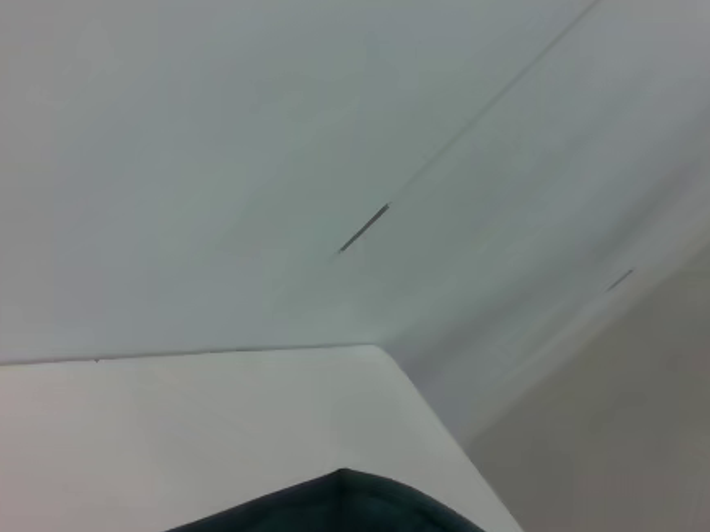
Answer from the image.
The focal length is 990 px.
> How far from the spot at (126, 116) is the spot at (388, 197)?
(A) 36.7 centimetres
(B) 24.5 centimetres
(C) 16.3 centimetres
B
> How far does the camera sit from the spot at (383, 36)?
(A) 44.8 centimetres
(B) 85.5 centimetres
A
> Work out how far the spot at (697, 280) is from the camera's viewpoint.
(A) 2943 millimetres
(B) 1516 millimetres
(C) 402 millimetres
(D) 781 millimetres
B
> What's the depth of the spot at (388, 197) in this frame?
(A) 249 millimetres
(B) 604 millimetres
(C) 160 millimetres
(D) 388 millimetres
B
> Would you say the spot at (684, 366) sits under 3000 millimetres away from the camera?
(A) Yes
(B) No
A
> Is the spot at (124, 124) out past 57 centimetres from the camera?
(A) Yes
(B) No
B
